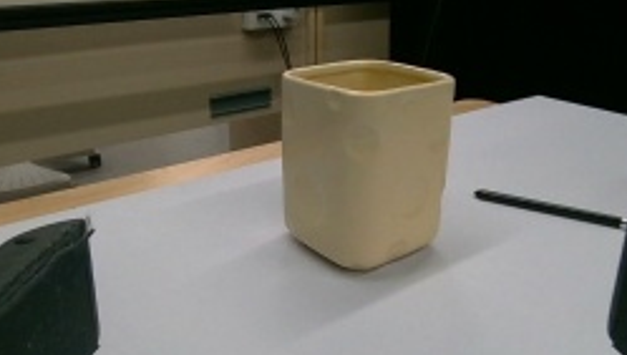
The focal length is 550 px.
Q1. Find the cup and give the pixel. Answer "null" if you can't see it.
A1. <366, 162>

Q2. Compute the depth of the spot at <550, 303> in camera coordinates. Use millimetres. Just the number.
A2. 298

